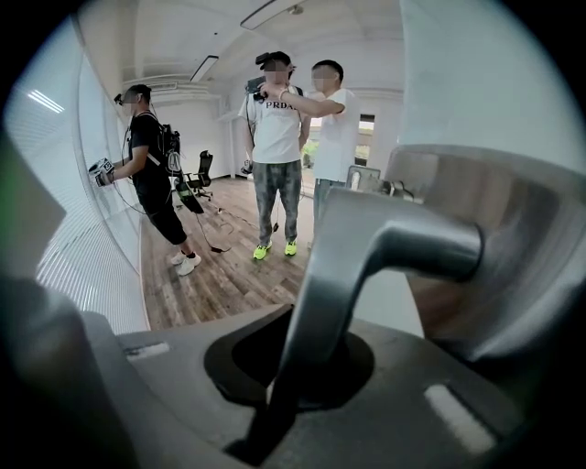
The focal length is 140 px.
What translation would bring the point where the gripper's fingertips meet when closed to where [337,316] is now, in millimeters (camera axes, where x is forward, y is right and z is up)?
(-51, 26, 17)

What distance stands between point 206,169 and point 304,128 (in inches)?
109.90

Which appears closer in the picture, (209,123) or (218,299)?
(218,299)

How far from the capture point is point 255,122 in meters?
0.75

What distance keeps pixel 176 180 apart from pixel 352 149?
1.33 m

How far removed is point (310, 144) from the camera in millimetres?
2590

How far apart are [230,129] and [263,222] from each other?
4368 millimetres

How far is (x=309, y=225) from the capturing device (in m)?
2.03

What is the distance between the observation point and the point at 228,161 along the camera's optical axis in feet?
14.05

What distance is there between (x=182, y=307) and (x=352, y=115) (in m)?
1.86

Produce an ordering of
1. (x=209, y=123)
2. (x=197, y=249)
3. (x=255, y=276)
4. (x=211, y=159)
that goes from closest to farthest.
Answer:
(x=255, y=276) → (x=197, y=249) → (x=211, y=159) → (x=209, y=123)

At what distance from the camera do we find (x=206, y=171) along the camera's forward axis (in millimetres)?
2638

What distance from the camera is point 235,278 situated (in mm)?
1219

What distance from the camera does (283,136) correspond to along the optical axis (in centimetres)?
78.8

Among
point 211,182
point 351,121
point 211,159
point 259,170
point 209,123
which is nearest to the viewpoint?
point 351,121

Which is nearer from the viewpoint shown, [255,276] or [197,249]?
[255,276]

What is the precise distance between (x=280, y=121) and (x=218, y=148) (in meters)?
4.47

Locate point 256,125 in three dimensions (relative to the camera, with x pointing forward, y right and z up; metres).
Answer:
(0.760, -0.255, 0.734)

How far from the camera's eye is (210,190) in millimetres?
3399

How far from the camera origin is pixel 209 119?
3.08 meters

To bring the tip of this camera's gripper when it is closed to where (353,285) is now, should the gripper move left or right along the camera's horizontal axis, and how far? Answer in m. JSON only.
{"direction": "right", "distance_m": 0.032}

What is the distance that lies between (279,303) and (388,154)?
252.1cm

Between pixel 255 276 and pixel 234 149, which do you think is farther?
pixel 234 149

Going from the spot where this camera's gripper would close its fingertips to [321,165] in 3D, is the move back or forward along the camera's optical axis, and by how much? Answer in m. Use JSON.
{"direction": "forward", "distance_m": 0.735}

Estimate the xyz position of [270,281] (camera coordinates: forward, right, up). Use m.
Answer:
(1.214, -0.225, -0.421)

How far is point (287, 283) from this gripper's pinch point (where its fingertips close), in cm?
116.4

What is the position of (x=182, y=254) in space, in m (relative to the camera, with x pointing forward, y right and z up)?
(1.300, -1.266, -0.211)
